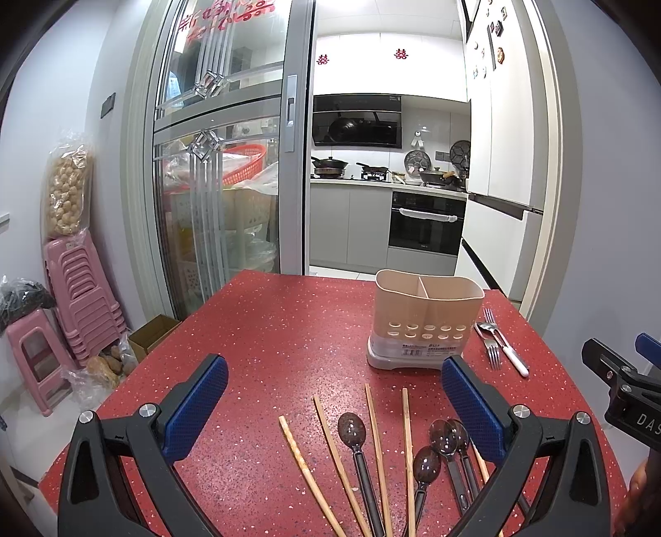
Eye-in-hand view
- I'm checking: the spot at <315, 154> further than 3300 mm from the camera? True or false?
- false
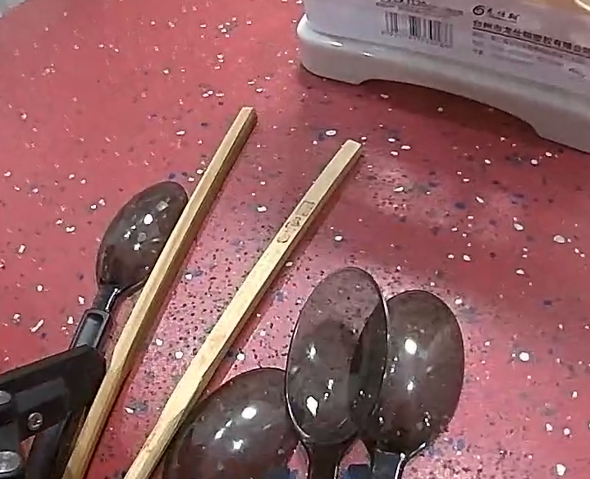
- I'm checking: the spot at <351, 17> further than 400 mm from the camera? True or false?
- false
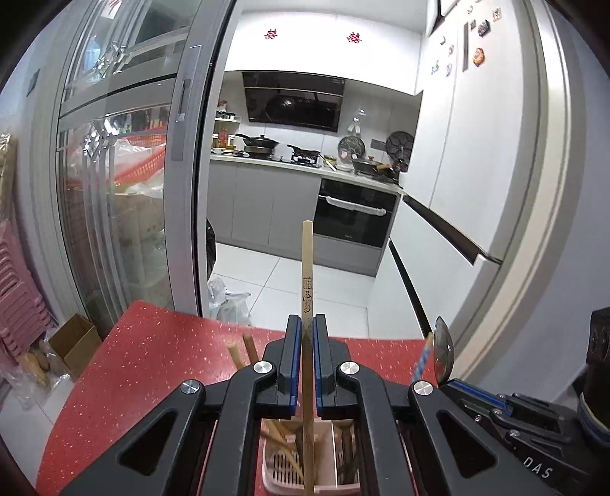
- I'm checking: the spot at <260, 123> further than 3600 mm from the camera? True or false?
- false
